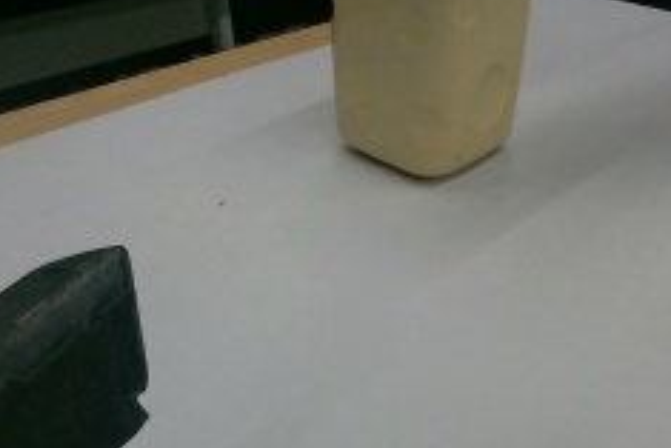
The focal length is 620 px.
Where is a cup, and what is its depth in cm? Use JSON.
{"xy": [432, 52], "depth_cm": 28.6}
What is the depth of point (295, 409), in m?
0.216
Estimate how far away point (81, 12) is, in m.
1.512
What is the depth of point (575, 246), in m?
0.294
